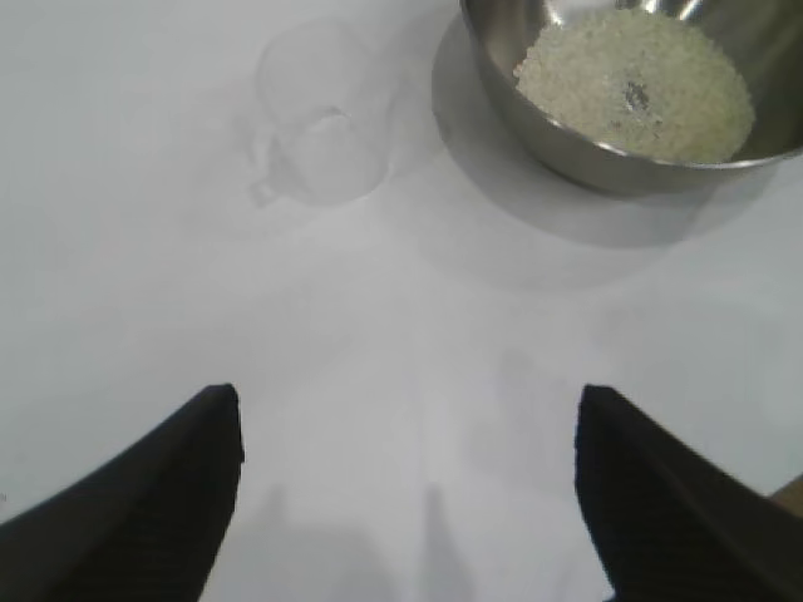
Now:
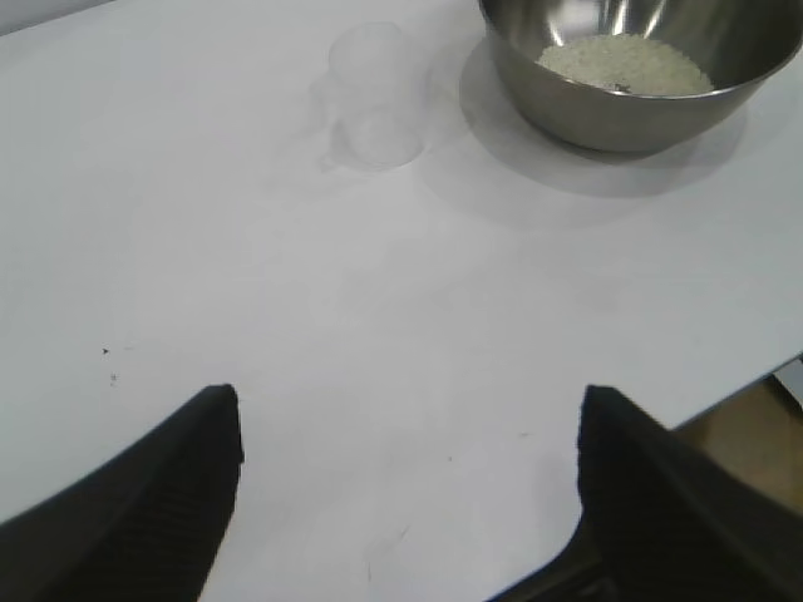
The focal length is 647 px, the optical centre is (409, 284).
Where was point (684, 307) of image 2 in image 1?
[701, 405]
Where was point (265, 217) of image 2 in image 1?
[187, 275]
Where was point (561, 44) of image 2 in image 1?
[562, 24]
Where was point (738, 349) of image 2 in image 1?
[762, 462]
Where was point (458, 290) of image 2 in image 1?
[430, 382]
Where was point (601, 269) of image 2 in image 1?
[604, 350]
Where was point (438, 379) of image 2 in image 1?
[405, 509]
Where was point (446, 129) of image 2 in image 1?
[415, 145]
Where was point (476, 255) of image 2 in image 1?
[452, 330]
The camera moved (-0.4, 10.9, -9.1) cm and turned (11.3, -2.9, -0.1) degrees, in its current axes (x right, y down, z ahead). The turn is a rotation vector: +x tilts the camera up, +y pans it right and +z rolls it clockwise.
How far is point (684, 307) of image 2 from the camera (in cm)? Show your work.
Same point in image 1: (701, 405)
Lens distortion: small
Corrected for the turn = (701, 405) rotated by (-11.3, 2.9, 0.1) degrees = (760, 550)
Shift in y = 550 - 307 = 243 px
Pixels from centre = 550 - 284 = 266 px
Depth = (focal length * move down - pixels from centre * move ahead) / shift = (647 * 10.9 - 266 * (-9.1)) / 243 = (7052.3 - (-2420.6)) / 243 = 9472.9 / 243 = 39.0 cm
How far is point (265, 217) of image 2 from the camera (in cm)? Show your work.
Same point in image 1: (187, 275)
Lens distortion: small
Corrected for the turn = (187, 275) rotated by (-11.3, 2.9, 0.1) degrees = (220, 403)
Shift in y = 403 - 217 = 186 px
Pixels from centre = 403 - 284 = 119 px
Depth = (focal length * move down - pixels from centre * move ahead) / shift = (647 * 10.9 - 119 * (-9.1)) / 186 = (7052.3 - (-1082.9)) / 186 = 8135.2 / 186 = 43.7 cm
